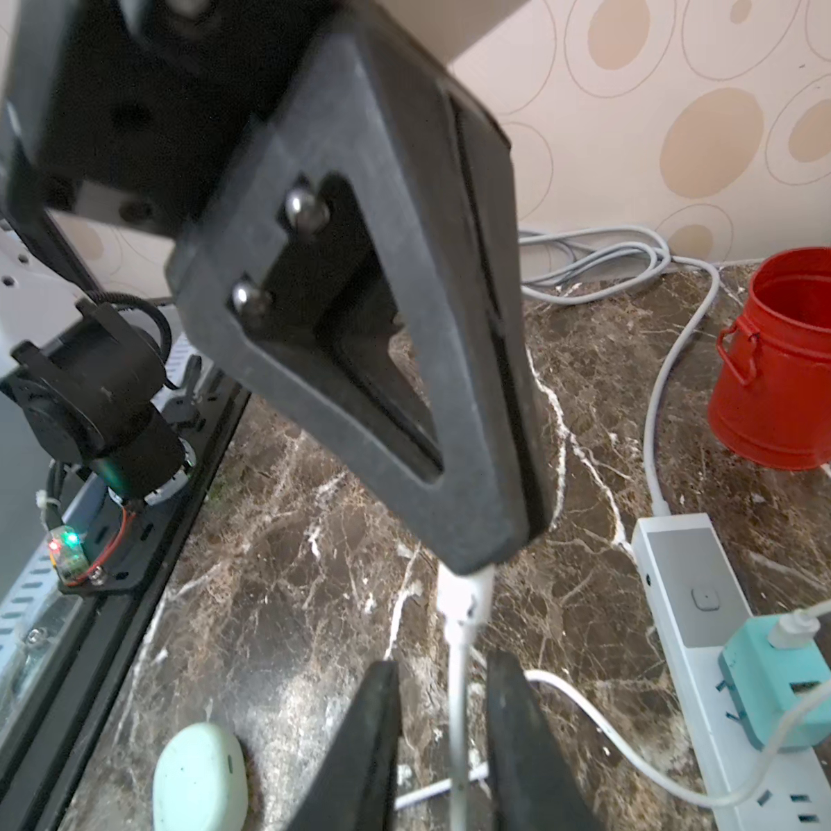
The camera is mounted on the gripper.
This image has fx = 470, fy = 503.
Which side of the fingers is the power strip on, and how far over?
Options: right by 14 centimetres | left by 14 centimetres
right by 14 centimetres
Fingertips to the red bucket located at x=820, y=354: how far?
Options: 13 centimetres | 20 centimetres | 30 centimetres
30 centimetres
How far should you strafe to line up with the teal charger?
Options: left by 14 centimetres | right by 14 centimetres
right by 14 centimetres
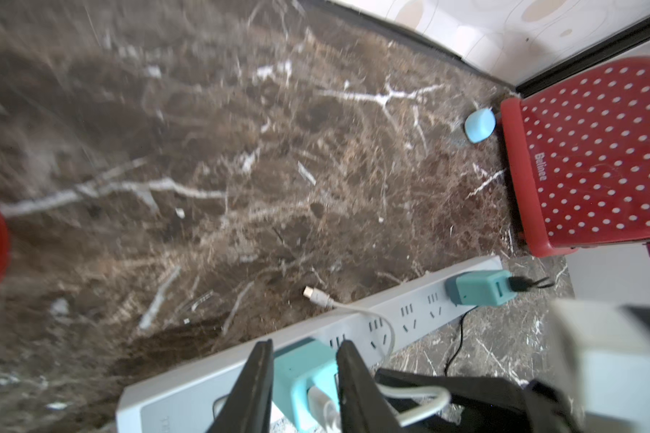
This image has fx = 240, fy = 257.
Which side of the fingers is the white plastic power strip on, and how far over?
Options: left by 7 centimetres | right by 7 centimetres
left by 7 centimetres
Fingertips to the teal plastic charger cube located at x=478, y=287: how far?
Options: 11 centimetres | 43 centimetres | 22 centimetres | 6 centimetres
22 centimetres
